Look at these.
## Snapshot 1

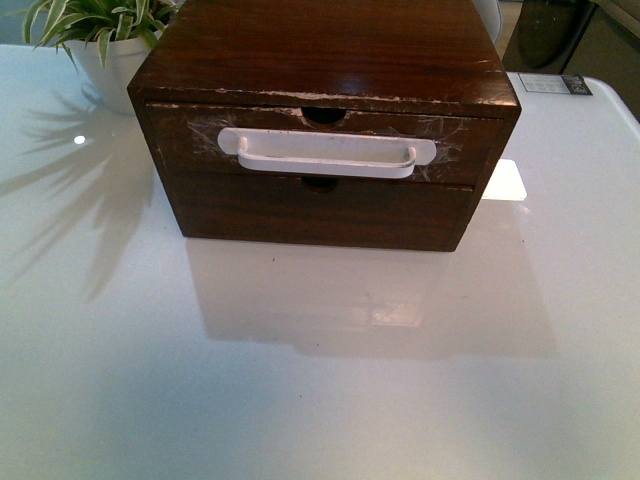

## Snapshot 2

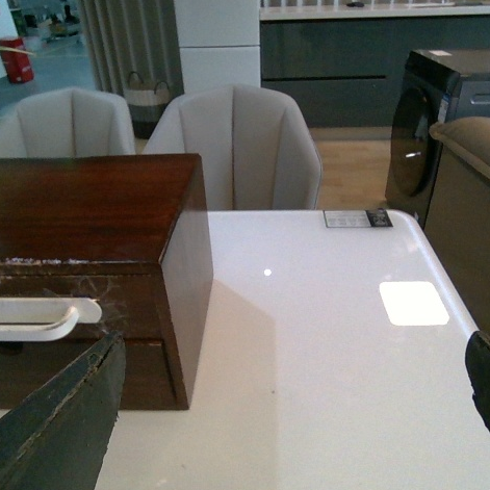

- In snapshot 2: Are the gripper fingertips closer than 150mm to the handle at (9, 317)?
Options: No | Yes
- No
